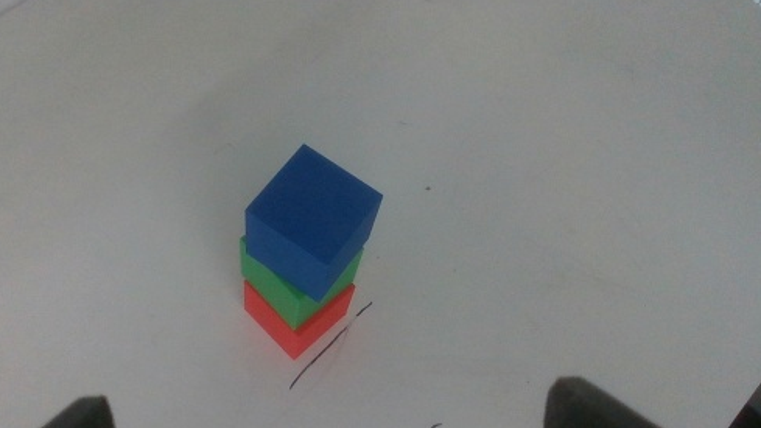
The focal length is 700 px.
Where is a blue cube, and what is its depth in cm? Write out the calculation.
Position in the image: (315, 209)
Edges: (274, 270), (345, 169)
Span in the image = sqrt((345 - 274)^2 + (270 - 169)^2) = 123 px
True span: about 6.4 cm
Depth = focal length * true span / span in the image = 700 * 6.4 / 123 = 36.4 cm
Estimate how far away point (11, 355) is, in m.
0.47
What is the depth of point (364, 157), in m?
0.56
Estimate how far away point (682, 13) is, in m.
0.65
